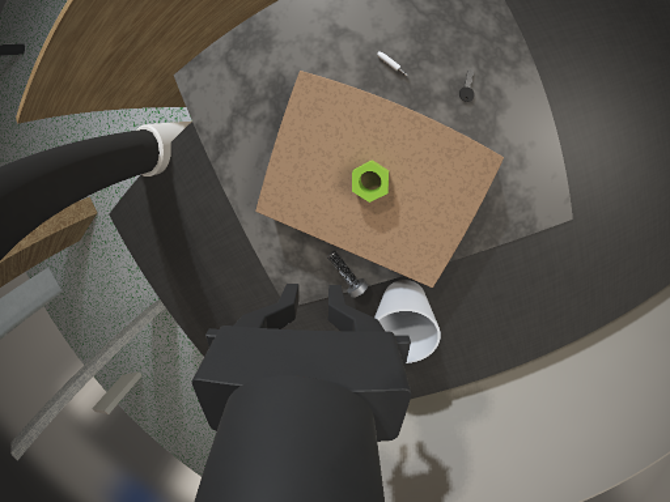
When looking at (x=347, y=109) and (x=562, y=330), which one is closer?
(x=347, y=109)

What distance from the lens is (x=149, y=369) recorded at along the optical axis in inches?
81.13

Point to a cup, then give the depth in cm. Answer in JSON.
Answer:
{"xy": [410, 322], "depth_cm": 41.3}

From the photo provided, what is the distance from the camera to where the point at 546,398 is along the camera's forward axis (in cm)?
40.8

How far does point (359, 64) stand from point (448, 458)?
2.188 feet

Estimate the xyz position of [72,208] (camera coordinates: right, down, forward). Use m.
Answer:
(-1.660, -0.269, 1.276)

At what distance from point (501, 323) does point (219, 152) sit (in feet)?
1.703

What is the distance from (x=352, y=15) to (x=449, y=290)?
1.334 feet

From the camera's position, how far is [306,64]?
1.035 feet

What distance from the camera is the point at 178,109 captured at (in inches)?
42.70

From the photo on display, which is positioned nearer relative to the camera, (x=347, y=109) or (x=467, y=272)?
(x=347, y=109)

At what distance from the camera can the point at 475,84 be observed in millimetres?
284

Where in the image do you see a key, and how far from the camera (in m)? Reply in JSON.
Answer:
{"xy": [467, 88], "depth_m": 0.286}

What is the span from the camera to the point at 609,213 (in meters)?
0.297

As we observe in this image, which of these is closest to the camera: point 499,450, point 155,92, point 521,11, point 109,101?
point 521,11

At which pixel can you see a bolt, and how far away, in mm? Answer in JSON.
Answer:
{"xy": [352, 279], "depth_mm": 403}

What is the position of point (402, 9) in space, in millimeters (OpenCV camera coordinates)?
(83, -299, 262)

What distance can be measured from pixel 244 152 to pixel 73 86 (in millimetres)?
485

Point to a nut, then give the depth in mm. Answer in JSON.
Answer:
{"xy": [369, 192], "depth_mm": 306}

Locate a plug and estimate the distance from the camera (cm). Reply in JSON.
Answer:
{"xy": [390, 63], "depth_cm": 29.0}

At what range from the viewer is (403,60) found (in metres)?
0.292

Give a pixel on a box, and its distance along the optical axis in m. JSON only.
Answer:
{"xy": [399, 143], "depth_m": 0.294}

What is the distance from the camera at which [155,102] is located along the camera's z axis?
2.272 ft
